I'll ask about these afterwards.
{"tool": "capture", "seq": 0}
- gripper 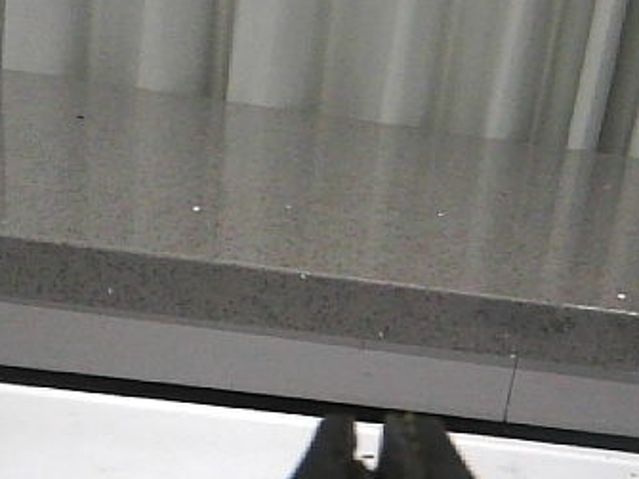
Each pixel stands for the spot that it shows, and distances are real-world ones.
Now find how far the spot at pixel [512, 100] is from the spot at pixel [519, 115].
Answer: about 2.6 centimetres
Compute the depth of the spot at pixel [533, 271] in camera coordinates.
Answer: about 63.2 centimetres
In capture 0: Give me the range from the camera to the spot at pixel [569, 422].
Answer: about 60.4 centimetres
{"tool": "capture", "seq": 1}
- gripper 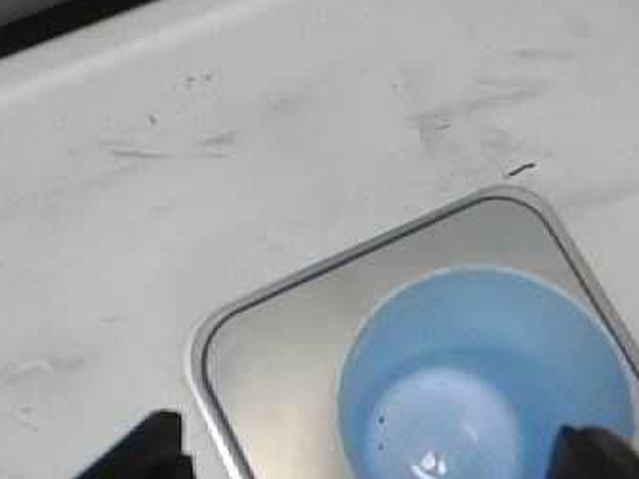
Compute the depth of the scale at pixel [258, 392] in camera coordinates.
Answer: about 30.8 centimetres
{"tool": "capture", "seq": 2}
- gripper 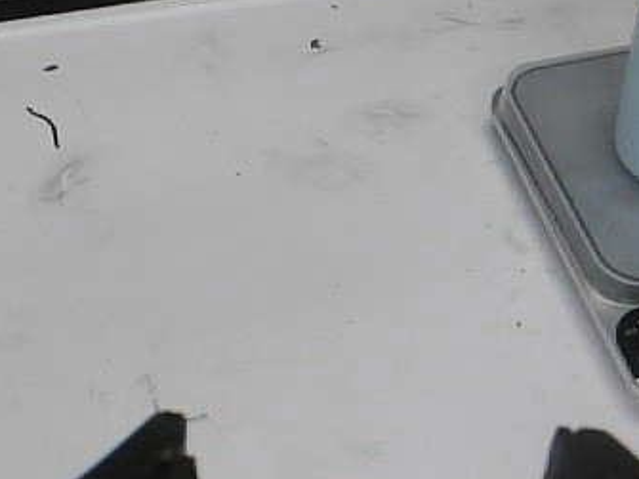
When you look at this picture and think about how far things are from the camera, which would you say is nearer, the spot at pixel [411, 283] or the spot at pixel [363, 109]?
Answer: the spot at pixel [411, 283]
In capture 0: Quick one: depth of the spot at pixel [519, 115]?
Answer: about 118.8 centimetres
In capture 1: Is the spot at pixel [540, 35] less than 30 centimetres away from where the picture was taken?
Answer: no
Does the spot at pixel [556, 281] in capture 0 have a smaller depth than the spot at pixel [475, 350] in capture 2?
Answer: no
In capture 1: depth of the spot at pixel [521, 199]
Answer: about 33.4 centimetres
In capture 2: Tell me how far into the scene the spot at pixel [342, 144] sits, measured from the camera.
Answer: about 50.2 centimetres
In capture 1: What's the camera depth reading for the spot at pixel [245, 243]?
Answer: about 36.8 centimetres
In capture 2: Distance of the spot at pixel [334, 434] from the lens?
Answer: about 39.7 centimetres
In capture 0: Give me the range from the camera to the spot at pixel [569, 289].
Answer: about 60.3 centimetres
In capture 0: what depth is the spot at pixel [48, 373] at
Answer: about 61.5 centimetres
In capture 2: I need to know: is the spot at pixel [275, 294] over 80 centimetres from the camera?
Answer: no
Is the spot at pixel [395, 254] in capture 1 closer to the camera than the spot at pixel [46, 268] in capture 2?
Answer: yes
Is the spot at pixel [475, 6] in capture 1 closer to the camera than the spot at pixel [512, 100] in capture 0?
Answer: yes
